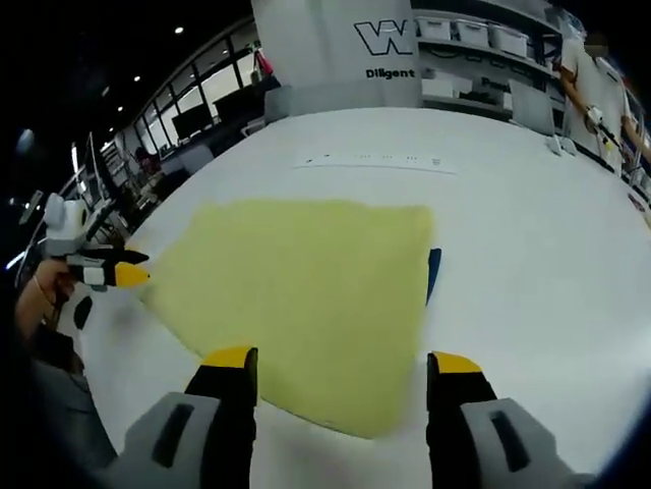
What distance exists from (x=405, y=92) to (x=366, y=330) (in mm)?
2548

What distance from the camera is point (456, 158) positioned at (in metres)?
0.312

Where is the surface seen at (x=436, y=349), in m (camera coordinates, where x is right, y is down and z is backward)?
(0.068, 0.065, -0.126)

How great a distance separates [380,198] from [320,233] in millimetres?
92

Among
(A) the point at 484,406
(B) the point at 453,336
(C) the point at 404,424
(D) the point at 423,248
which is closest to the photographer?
(A) the point at 484,406

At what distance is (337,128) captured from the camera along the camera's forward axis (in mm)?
536

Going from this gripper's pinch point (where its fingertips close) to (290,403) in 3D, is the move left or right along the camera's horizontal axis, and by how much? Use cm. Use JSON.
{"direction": "left", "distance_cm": 4.3}

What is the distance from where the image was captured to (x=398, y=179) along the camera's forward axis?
281 mm

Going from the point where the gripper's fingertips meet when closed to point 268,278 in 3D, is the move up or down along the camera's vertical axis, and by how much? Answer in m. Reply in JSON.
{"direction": "up", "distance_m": 0.033}

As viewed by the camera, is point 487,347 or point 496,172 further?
point 496,172

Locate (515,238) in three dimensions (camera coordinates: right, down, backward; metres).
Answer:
(0.192, -0.017, -0.173)

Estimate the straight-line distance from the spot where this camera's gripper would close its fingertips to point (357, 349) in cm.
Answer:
1.4

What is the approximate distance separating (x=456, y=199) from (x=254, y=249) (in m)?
0.248

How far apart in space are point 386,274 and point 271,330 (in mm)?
103

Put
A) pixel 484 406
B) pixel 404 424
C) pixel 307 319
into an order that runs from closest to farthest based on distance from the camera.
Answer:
pixel 484 406, pixel 404 424, pixel 307 319

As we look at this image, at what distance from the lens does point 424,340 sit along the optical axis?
0.133 meters

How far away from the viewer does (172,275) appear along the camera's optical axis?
23.1 cm

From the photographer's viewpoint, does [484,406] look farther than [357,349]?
No

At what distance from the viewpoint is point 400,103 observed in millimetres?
1875

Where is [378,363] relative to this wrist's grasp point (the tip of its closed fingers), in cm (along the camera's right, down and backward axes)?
(1.6, 1.6, 0.0)

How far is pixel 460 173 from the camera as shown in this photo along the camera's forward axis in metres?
0.274

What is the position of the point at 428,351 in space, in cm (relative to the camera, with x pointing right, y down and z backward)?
(6.2, 6.6, -12.7)

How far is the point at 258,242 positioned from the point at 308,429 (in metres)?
0.192

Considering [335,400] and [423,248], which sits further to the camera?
[423,248]

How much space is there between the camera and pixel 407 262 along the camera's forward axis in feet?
0.566

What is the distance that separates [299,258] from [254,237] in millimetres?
74

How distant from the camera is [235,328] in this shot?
0.541 ft
